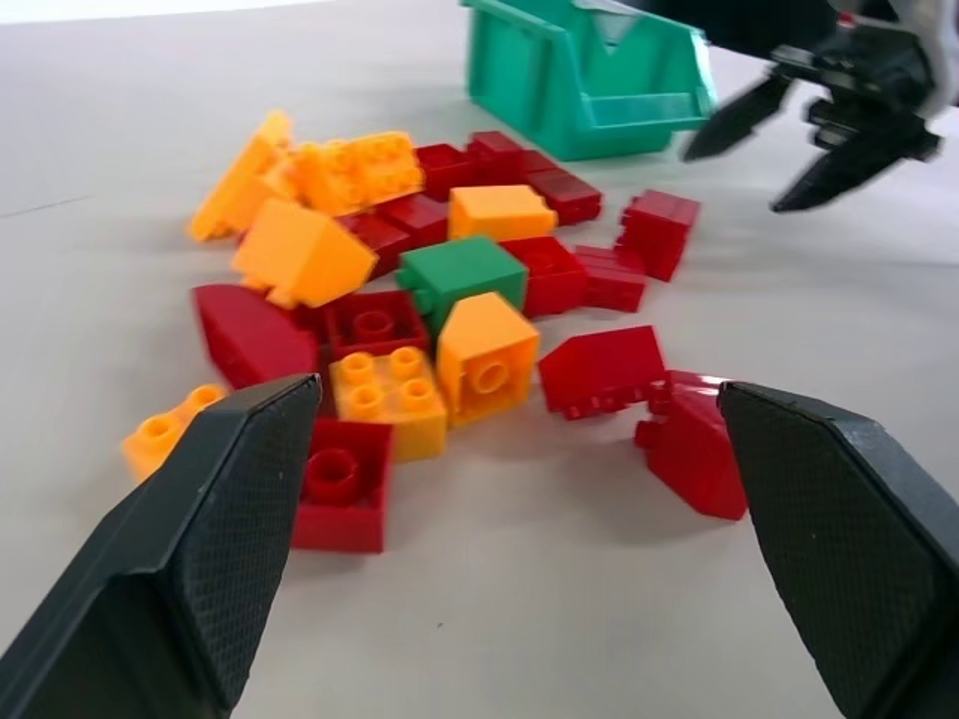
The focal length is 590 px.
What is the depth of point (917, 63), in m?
0.263
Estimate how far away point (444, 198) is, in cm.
29.6
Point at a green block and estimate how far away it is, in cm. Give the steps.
Position in the image: (444, 273)
Opposite edges: (413, 295), (522, 265)
Size in the image = sqrt((522 - 413)^2 + (295 - 265)^2) = 113 px
Physical size ≈ 4.1 cm
Depth = focal length * physical size / size in the image = 590 * 4.1 / 113 = 21.4 cm
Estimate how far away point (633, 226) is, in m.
0.269
